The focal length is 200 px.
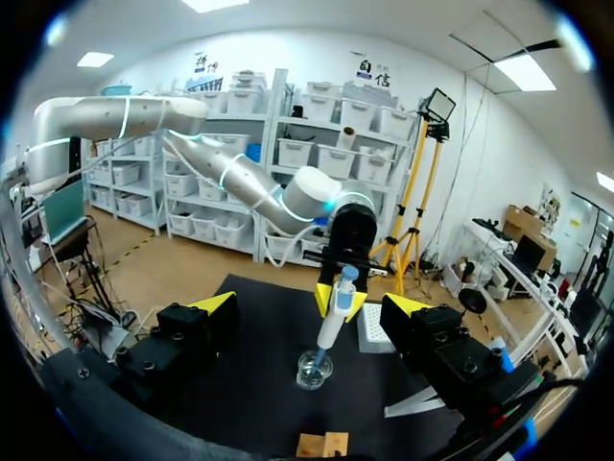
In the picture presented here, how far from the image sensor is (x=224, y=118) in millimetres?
1472

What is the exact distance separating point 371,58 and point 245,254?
253.8 cm

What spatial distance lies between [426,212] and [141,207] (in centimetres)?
367.0

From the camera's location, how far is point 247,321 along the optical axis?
0.47m

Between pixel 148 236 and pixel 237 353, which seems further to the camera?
pixel 148 236

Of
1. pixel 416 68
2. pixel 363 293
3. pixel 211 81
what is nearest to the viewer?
pixel 363 293

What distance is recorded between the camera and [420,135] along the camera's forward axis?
1355 mm

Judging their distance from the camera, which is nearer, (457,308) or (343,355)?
(343,355)

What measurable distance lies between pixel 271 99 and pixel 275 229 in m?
1.38

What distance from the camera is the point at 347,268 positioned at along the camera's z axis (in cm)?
21.3

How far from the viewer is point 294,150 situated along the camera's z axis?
155.8cm

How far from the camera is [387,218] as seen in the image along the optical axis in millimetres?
2055

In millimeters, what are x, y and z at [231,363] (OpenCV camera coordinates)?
(-176, 307, 347)

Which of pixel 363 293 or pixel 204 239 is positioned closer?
pixel 363 293

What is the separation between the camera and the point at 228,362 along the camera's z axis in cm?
34.7

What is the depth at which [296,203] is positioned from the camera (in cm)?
43.6

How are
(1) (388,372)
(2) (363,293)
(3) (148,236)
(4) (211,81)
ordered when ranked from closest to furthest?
(2) (363,293), (1) (388,372), (4) (211,81), (3) (148,236)

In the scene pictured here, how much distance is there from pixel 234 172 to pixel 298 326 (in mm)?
420

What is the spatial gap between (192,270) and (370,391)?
1811 millimetres

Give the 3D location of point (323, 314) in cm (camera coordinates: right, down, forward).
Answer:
(1.6, 11.2, 23.5)

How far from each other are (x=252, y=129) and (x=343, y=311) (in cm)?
211.7

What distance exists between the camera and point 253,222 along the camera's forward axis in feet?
6.83

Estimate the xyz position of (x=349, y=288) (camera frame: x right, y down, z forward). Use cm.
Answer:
(4.1, 6.8, 20.7)
